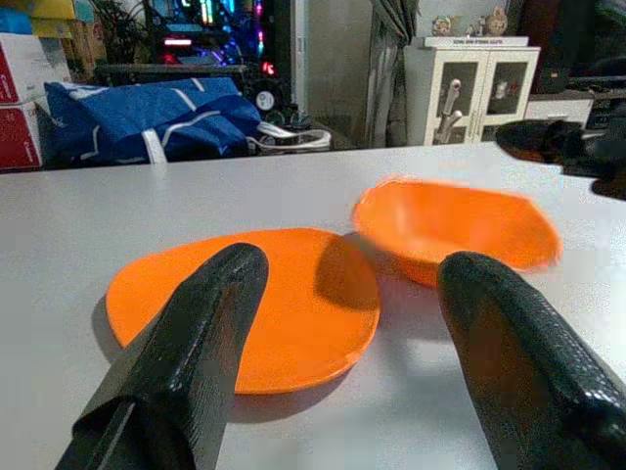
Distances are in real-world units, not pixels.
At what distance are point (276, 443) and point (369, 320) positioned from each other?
0.12 m

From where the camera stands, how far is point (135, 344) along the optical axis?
66mm

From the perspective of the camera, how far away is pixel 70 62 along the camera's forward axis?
38.39 inches

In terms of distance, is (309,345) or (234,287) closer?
(234,287)

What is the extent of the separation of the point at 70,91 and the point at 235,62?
638mm

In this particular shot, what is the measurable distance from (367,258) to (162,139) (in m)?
0.49

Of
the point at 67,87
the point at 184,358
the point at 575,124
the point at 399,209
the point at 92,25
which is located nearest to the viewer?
the point at 184,358

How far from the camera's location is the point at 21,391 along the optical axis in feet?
0.85

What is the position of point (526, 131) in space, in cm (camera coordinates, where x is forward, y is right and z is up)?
(27.6, 14.6, 7.1)

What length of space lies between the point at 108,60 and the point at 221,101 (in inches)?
22.48

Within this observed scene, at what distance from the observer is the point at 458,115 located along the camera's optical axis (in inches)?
42.92

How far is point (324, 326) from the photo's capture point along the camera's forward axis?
30.8 cm

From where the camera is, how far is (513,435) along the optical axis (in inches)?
2.73

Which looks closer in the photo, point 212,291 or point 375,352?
point 212,291

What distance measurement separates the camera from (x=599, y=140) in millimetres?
242

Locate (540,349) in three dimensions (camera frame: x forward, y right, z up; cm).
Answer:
(6.3, 3.6, -1.8)

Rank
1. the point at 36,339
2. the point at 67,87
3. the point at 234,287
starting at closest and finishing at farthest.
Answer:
1. the point at 234,287
2. the point at 36,339
3. the point at 67,87

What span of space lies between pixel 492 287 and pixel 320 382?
190 millimetres

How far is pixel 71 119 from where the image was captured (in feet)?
2.30

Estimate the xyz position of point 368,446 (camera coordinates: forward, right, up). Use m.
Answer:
(0.227, 0.030, -0.122)

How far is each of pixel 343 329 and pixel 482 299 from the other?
0.23 m

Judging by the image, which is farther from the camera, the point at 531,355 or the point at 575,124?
the point at 575,124

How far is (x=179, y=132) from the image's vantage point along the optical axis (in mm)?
728
